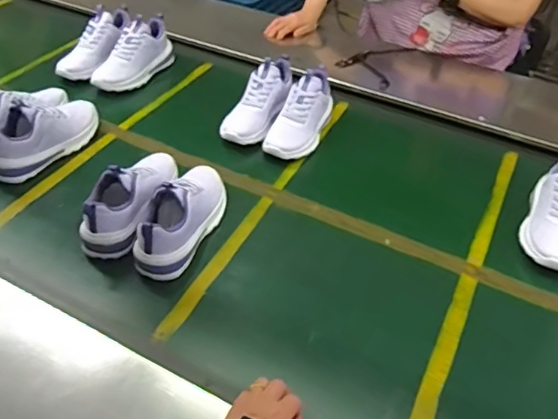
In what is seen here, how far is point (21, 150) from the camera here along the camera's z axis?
0.86 metres

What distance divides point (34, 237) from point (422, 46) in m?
1.10

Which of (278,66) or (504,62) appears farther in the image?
(504,62)

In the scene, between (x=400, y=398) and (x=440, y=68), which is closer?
(x=400, y=398)

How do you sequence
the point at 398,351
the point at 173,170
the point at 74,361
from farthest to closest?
1. the point at 173,170
2. the point at 398,351
3. the point at 74,361

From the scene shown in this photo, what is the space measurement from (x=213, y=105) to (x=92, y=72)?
0.28 m

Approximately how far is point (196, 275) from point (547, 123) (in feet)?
3.59

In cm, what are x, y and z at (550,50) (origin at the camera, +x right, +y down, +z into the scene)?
(130.1, -76.6, 251.5)

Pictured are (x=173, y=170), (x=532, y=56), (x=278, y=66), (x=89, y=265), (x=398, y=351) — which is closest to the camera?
(x=398, y=351)

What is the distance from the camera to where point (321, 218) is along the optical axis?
2.873 feet

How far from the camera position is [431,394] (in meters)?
0.65

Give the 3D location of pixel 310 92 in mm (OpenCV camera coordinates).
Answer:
(59, -221, 990)

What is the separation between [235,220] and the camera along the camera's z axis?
85.8 centimetres

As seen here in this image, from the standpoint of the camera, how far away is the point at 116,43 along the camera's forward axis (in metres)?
1.11

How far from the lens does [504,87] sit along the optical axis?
4.636 ft

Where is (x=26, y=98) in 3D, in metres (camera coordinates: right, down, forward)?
(-0.448, -0.196, 0.919)

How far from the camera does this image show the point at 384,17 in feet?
4.80

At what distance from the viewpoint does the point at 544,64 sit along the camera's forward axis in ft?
8.42

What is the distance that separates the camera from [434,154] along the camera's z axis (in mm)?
1406

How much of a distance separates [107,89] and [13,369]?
0.66 m

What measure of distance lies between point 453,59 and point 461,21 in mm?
98

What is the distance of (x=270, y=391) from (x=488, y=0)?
3.636 feet

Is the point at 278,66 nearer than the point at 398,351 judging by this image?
No
